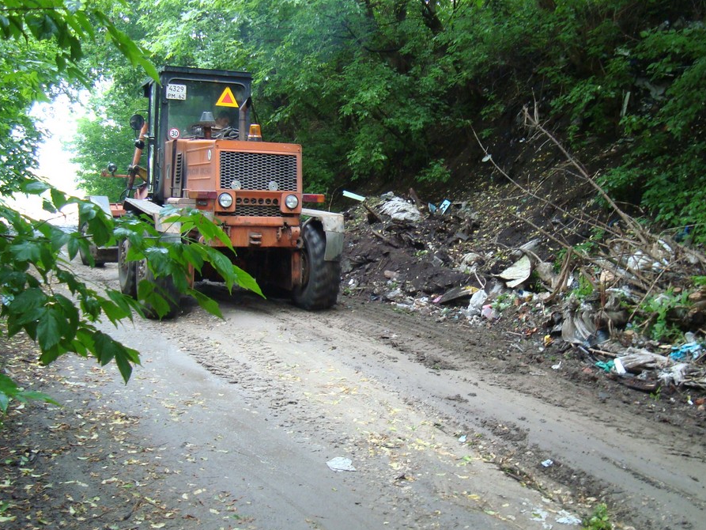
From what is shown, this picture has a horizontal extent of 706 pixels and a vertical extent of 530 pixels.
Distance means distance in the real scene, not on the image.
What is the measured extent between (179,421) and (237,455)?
758mm

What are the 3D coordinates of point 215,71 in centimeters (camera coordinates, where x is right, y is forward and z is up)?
(-200, 1030, 281)

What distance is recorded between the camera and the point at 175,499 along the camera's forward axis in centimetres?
407

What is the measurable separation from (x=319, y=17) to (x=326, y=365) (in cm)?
972

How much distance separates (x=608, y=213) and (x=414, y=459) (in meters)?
7.16

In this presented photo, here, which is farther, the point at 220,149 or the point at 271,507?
the point at 220,149

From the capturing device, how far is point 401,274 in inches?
468

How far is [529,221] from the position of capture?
11.0 m

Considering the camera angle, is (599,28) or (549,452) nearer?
(549,452)

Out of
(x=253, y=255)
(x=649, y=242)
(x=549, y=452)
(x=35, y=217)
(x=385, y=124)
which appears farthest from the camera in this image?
(x=385, y=124)

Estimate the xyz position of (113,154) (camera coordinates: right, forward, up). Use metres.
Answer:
(-8.46, 25.05, 3.89)

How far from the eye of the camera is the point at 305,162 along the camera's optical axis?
1736 cm

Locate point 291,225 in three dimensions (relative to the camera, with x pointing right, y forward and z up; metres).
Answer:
(-0.85, 9.69, 0.55)

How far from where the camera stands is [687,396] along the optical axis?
21.3ft

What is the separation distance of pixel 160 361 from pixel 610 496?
434 cm

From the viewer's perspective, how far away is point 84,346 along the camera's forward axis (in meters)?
2.33

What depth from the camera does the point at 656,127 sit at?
1125 cm

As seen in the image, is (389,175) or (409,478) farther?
(389,175)

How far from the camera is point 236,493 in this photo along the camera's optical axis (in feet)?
13.7

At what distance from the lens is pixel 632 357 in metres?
7.20

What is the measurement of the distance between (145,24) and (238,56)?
10.1 ft

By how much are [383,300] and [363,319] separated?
5.24 ft

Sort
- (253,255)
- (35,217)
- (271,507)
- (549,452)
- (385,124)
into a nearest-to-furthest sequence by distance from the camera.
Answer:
(35,217)
(271,507)
(549,452)
(253,255)
(385,124)
